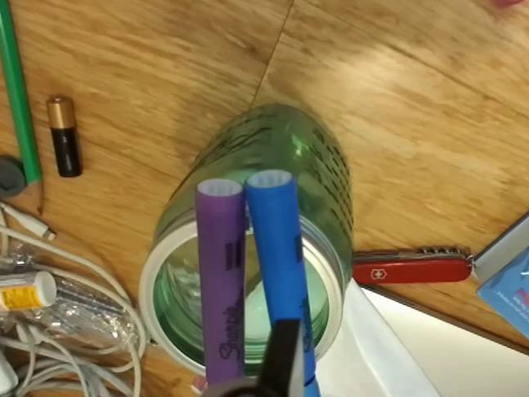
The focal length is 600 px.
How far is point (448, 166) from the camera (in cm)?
39.9
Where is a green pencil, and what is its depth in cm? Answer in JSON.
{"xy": [9, 54], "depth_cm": 35.4}
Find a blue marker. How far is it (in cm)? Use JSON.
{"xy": [271, 183], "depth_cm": 21.1}
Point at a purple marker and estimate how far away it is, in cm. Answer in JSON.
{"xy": [221, 193], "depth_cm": 21.2}
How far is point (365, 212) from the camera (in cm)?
41.3
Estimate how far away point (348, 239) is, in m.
0.295
